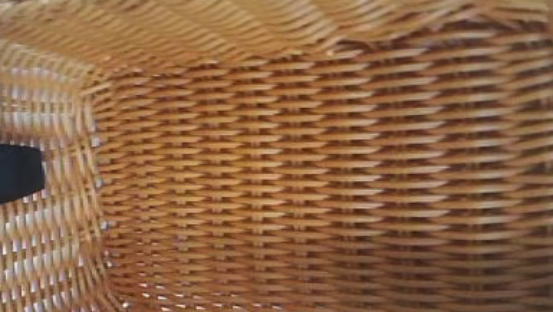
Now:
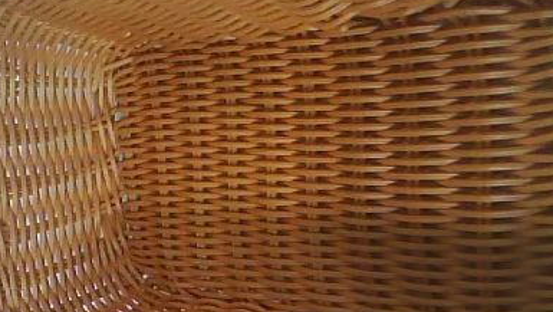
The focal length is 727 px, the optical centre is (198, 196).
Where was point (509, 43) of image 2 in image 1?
[495, 66]
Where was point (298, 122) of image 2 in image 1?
[284, 146]
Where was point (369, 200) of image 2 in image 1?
[358, 223]
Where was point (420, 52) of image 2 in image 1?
[407, 75]
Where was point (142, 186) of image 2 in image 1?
[122, 212]
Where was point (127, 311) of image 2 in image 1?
out of view
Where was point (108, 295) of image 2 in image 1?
out of view
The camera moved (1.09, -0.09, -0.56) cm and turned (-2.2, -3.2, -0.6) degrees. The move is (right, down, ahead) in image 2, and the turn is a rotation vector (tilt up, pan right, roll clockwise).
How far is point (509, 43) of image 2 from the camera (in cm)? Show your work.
Same point in image 1: (495, 66)
Lens distortion: small
Without the rotation = (495, 66) rotated by (2.2, 3.2, 0.6) degrees = (548, 37)
Shift in x = 548 - 509 = 39 px
Pixels from centre = 548 - 198 = 350 px
Depth = (focal length * move right - pixels from centre * move ahead) / shift = (727 * 1.09 - 350 * (-0.56)) / 39 = (792.43 - (-196)) / 39 = 988.43 / 39 = 25.3 cm
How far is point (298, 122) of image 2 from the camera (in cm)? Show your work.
Same point in image 1: (284, 146)
Lens distortion: small
Without the rotation = (284, 146) rotated by (2.2, 3.2, 0.6) degrees = (327, 118)
Shift in x = 327 - 298 = 29 px
Pixels from centre = 327 - 198 = 129 px
Depth = (focal length * move right - pixels from centre * move ahead) / shift = (727 * 1.09 - 129 * (-0.56)) / 29 = (792.43 - (-72.24)) / 29 = 864.67 / 29 = 29.8 cm
